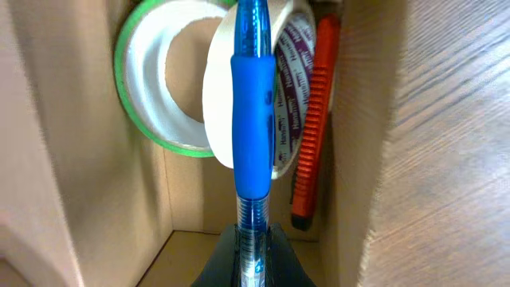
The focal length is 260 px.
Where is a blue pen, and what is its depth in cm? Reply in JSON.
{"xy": [252, 62], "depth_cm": 6.4}
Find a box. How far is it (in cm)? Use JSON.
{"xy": [107, 194], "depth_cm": 14.7}
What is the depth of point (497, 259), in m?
0.209
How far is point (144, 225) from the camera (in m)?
0.188
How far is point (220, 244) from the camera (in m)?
0.076
